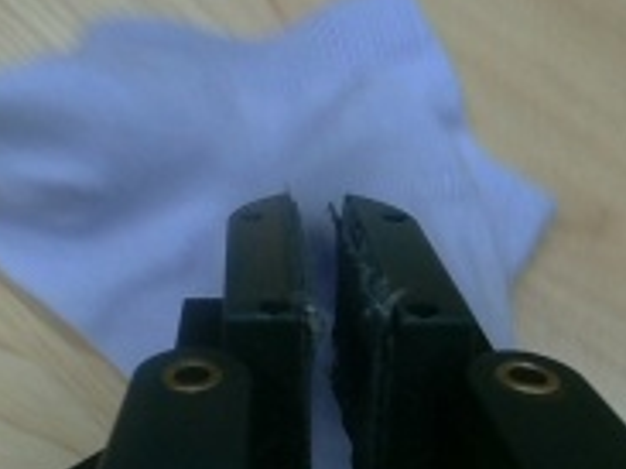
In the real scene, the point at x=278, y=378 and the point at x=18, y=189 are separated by 7.1 centimeters, point to point.
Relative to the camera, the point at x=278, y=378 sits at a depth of 7.3 centimeters.
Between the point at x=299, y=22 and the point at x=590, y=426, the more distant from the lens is the point at x=299, y=22.
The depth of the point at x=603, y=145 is 16.0 centimeters.
